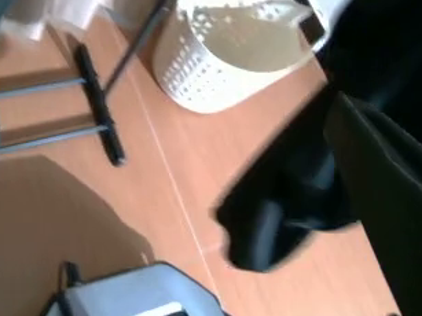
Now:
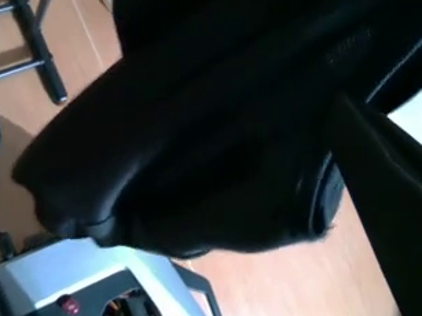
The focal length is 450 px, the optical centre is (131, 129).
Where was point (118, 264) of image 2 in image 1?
[176, 304]
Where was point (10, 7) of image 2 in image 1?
[81, 80]
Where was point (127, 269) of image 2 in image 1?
[183, 311]
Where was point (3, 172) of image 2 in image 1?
[65, 220]
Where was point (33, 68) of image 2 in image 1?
[97, 132]
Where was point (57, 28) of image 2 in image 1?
[118, 101]
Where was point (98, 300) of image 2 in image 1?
out of view
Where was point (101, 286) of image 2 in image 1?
out of view
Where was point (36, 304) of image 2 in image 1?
out of view
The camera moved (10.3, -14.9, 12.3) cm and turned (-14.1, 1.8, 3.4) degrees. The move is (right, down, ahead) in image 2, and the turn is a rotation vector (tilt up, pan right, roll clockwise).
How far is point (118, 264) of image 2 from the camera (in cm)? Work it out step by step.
Same point in image 1: (176, 304)
Lens distortion: small
Without the rotation = (176, 304) rotated by (14.1, -1.8, -3.4) degrees = (166, 183)
Shift in y = 183 - 264 = -81 px
Pixels from centre = 183 - 129 = 54 px
Depth = (focal length * move down - pixels from centre * move ahead) / shift = (450 * (-14.9) - 54 * 12.3) / (-81) = (-6705 - 664.2) / (-81) = -7369.2 / (-81) = 91.0 cm
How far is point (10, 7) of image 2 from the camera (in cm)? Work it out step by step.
Same point in image 1: (81, 80)
Lens distortion: small
Without the rotation = (81, 80) rotated by (14.1, -1.8, -3.4) degrees = (57, -34)
Shift in x = 57 - 10 = 47 px
Pixels from centre = 57 - 131 = -74 px
Depth = (focal length * move right - pixels from centre * move ahead) / shift = (450 * 10.3 - (-74) * 12.3) / 47 = (4635 - (-910.2)) / 47 = 5545.2 / 47 = 118.0 cm
